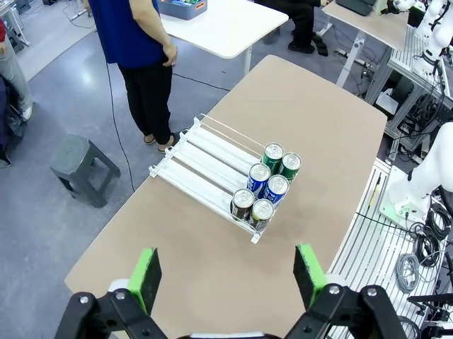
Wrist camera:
Length of the blue-white can @ 277,186 (longest side)? (Unit: millimetres) Roughly is fine. Write numbers in words.
Answer:
Sixty-nine millimetres.
Not the length, the width: how wide is the blue-white can @ 277,186? (Unit: millimetres) Roughly is fine. Write numbers in words.
Answer:
Forty-eight millimetres.
What's the camera depth reading for the blue-white can @ 277,186? (Unit: millimetres) Roughly is fine. Write numbers in words.
Answer:
Six hundred two millimetres.
